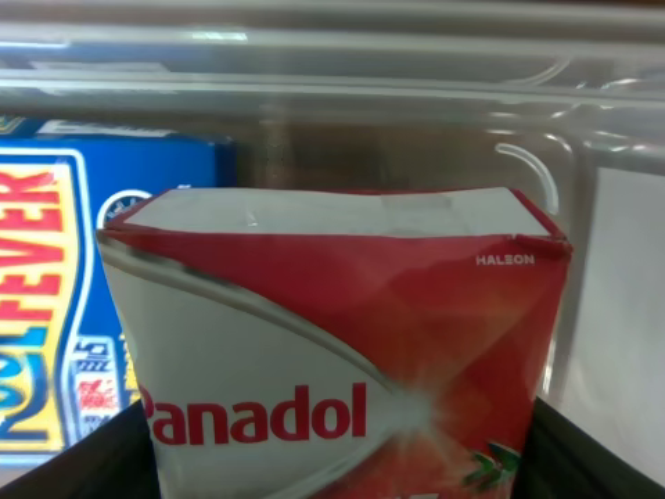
Is the camera more than 3 inches away from the point at (484, 29)? True or false?

true

Find the distance between the point at (531, 286) and the camera. Reply in plain English.

Roughly 2.6 inches.

Range to the point at (464, 39)? Reply in plain English.

Looks like 5.5 inches.

Range to the point at (13, 112)? Reply in plain English.

The camera is 5.3 inches from the point at (13, 112).

